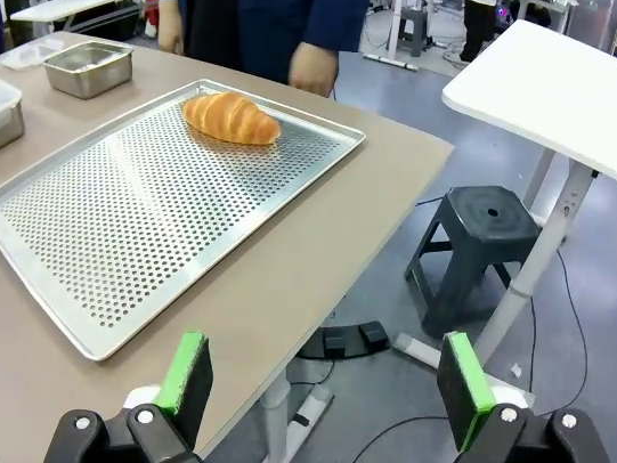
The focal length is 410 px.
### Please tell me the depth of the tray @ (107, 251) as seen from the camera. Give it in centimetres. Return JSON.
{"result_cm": 35.7}

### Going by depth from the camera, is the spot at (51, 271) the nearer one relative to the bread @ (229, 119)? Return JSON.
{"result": true}

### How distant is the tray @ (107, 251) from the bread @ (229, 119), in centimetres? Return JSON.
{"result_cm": 21.7}

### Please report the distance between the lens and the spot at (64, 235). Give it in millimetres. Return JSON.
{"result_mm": 367}

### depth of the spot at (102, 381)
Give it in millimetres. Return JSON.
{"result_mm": 263}

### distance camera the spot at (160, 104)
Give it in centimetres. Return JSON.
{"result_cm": 57.3}

